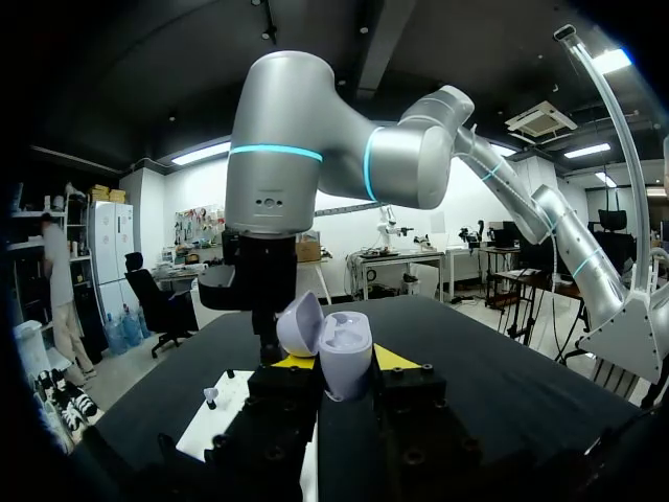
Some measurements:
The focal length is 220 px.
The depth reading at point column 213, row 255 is 286 cm.
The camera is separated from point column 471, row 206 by 324 cm.
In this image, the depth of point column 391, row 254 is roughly 238 cm.
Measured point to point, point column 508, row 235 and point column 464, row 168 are 147 cm apart.
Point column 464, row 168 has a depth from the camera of 321 cm.
